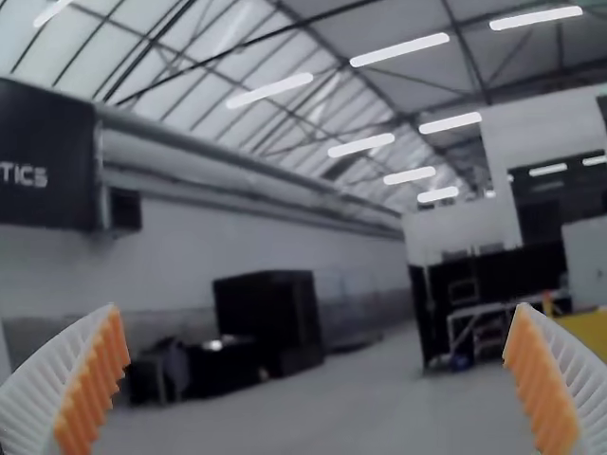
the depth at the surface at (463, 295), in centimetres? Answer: 681.3 cm
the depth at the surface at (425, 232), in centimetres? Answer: 768.4 cm
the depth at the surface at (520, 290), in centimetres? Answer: 643.0 cm
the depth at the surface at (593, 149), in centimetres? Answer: 641.2 cm
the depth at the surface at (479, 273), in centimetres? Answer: 674.2 cm
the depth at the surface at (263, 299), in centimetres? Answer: 656.8 cm
